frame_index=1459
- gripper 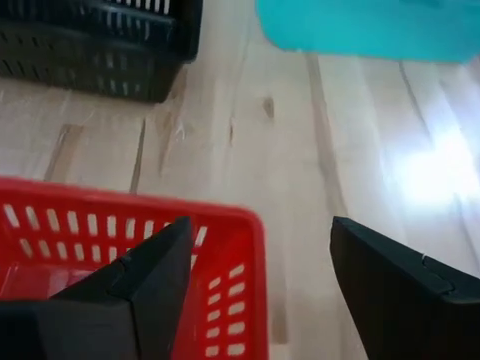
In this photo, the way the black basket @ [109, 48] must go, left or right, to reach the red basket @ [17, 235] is left.
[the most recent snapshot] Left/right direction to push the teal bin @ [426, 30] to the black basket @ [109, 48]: left.
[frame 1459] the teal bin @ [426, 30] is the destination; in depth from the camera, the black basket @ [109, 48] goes farther
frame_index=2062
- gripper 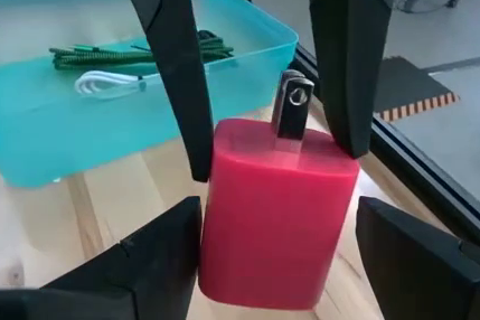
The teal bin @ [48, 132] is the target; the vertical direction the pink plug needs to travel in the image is up.
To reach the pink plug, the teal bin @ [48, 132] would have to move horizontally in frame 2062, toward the right.
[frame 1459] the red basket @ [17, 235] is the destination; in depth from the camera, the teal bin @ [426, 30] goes closer
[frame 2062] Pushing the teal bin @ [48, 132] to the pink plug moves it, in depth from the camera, closer
